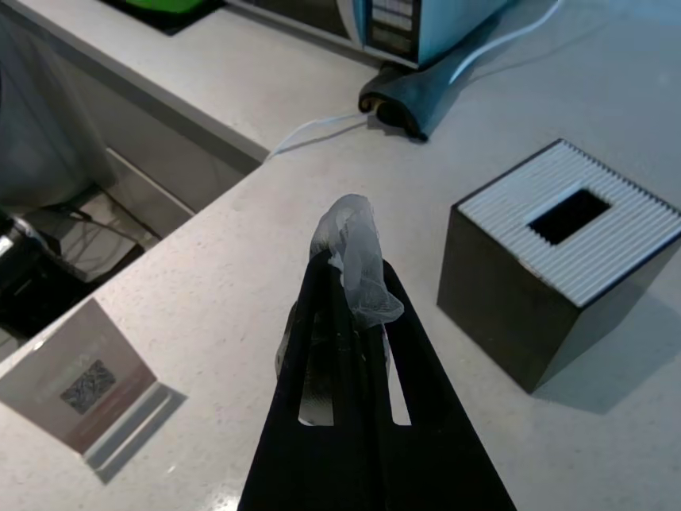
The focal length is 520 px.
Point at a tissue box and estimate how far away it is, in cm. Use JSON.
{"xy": [563, 241], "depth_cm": 40.0}
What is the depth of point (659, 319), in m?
0.514
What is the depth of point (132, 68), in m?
0.888
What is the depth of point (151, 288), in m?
0.609
